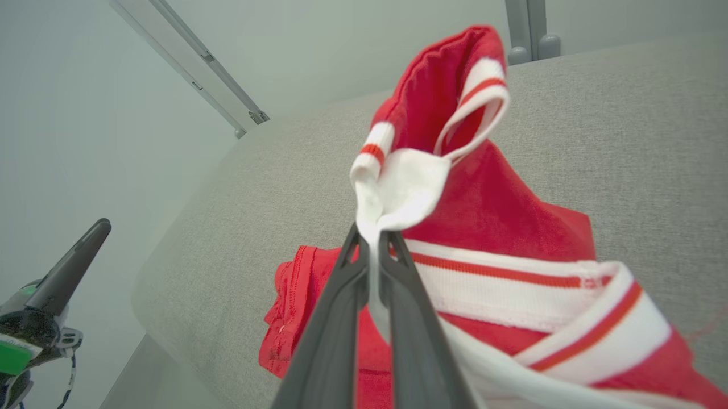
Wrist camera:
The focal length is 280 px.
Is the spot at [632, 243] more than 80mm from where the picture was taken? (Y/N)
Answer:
Y
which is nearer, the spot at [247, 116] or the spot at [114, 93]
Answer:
the spot at [114, 93]
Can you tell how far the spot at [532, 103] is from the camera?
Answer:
288mm
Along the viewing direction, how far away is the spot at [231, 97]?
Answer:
1077mm
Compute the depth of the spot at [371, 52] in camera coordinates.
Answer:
718mm
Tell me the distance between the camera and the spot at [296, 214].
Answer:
360mm
